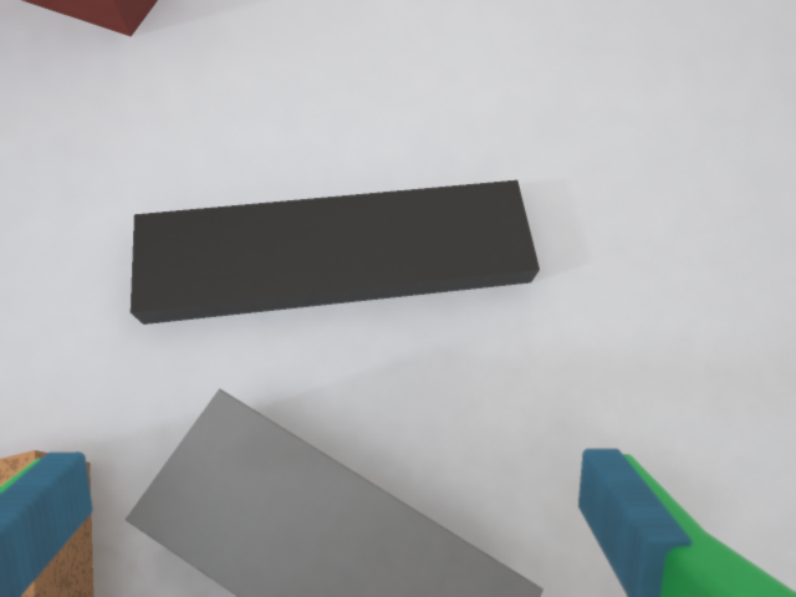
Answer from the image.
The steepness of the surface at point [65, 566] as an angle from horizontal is 90 degrees.
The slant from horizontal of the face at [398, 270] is 0 degrees.
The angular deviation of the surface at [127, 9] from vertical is 0 degrees.
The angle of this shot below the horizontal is 68 degrees.
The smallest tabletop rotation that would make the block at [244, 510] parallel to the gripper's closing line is 31 degrees.
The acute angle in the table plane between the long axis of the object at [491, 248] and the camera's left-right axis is 8 degrees.
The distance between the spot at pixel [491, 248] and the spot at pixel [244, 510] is 4 inches.
